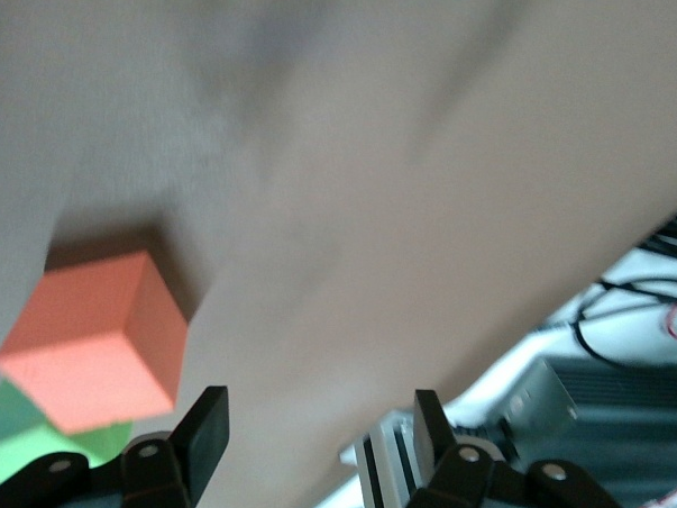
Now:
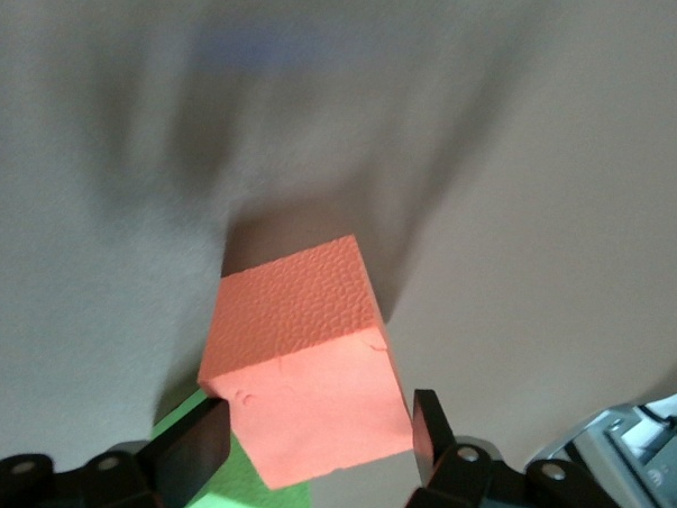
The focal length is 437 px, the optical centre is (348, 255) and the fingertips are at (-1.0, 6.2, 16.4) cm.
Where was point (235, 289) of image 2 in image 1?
[48, 285]
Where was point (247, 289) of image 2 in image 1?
[56, 287]
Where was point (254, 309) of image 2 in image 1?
[54, 305]
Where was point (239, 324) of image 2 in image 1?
[39, 316]
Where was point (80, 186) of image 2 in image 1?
out of view
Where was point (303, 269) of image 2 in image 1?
[100, 276]
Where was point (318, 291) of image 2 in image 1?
[100, 297]
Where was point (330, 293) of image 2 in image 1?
[106, 301]
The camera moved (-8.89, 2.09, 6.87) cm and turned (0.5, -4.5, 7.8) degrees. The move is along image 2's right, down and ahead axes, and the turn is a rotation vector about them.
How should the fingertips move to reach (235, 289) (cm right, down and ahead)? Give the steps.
In image 1: (48, 285)
Lens distortion: small
Without the rotation = (48, 285) rotated by (-0.5, 4.5, -7.8) degrees = (102, 324)
Disparity in x = 102 - 235 = -133 px
Pixels from centre = 102 - 348 = -246 px
Depth = (focal length * move right - pixels from centre * move ahead) / disparity = (437 * (-8.89) - (-246) * 6.87) / (-133) = (-3884.93 - (-1690.02)) / (-133) = -2194.91 / (-133) = 16.5 cm
Right of the camera = (x - centre x) * depth / focal length = (235 - 348) * 16.5 / 437 = -4.3 cm
Down from the camera = (y - centre y) * depth / focal length = (289 - 255) * 16.5 / 437 = 1.3 cm
From the fingertips = (right, down, depth) - fingertips = (-4.3, 1.3, 16.5) - (-1.0, 6.2, 16.4) = (-3.3, -4.9, 0.1) cm
Between the fingers? no
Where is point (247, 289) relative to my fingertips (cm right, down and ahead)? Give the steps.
In image 1: (56, 287)
Lens distortion: small
Without the rotation = (56, 287) rotated by (-0.5, 4.5, -7.8) degrees = (110, 325)
Disparity in x = 110 - 247 = -137 px
Pixels from centre = 110 - 348 = -238 px
Depth = (focal length * move right - pixels from centre * move ahead) / disparity = (437 * (-8.89) - (-238) * 6.87) / (-137) = (-3884.93 - (-1635.06)) / (-137) = -2249.87 / (-137) = 16.4 cm
Right of the camera = (x - centre x) * depth / focal length = (247 - 348) * 16.4 / 437 = -3.8 cm
Down from the camera = (y - centre y) * depth / focal length = (289 - 255) * 16.4 / 437 = 1.3 cm
From the fingertips = (right, down, depth) - fingertips = (-3.8, 1.3, 16.4) - (-1.0, 6.2, 16.4) = (-2.8, -4.9, 0.0) cm
Between the fingers? no
